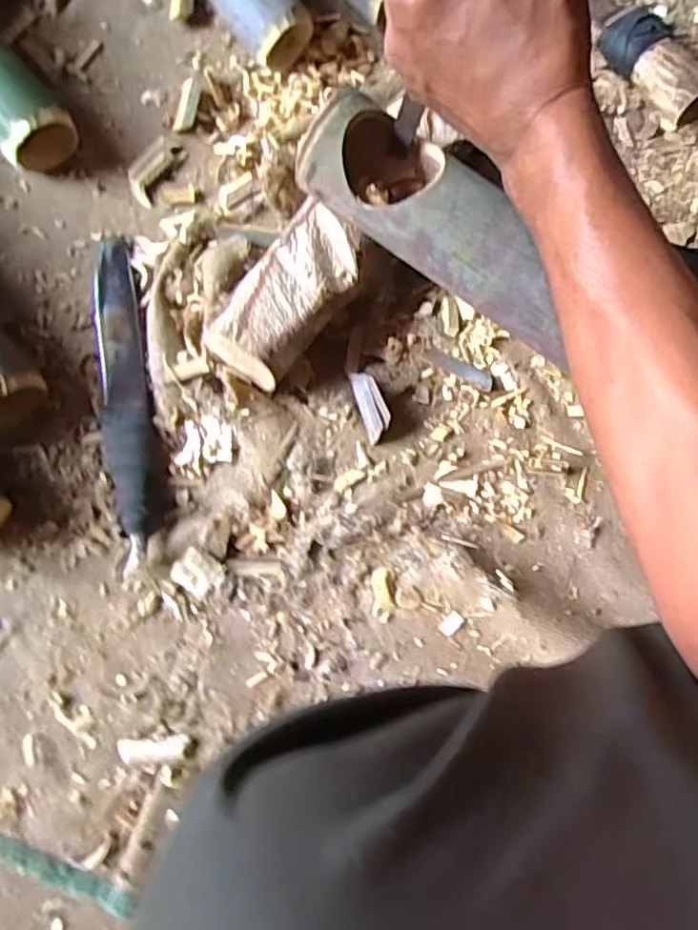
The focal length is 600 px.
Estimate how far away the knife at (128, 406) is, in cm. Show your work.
Edge pixels: (103, 238), (145, 562)
Real size across the view ~ 26.4 cm
Size in the image = sqrt((145 - 103)**2 + (562 - 238)**2) = 327 px
Distance from the camera = focal length * real size / size in the image = 600 * 26.4 / 327 = 48.4 cm
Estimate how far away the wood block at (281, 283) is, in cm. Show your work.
Edge pixels: (351, 224), (232, 371)
Real size across the view ~ 15.1 cm
Size in the image = sqrt((351 - 232)**2 + (371 - 224)**2) = 189 px
Distance from the camera = focal length * real size / size in the image = 600 * 15.1 / 189 = 47.9 cm
